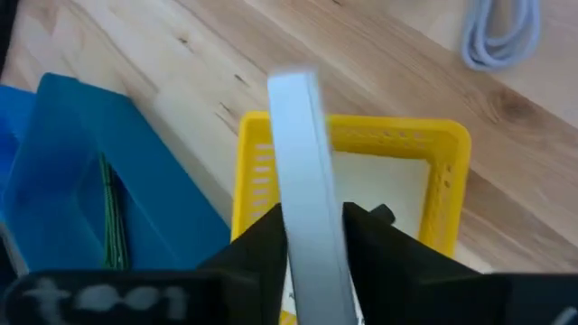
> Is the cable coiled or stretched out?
The cable is coiled.
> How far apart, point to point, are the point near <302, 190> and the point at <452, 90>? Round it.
5 inches
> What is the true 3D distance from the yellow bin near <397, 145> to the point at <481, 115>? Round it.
2 inches
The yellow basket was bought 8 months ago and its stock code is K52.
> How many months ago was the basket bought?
8 months ago
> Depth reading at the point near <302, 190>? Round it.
3 inches
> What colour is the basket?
The basket is yellow.
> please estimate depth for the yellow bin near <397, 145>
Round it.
6 inches
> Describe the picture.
A black gripper holds a long, pale object above a plastic basket on a wooden surface, with a blue container to the left and a coiled cable at the upper right.
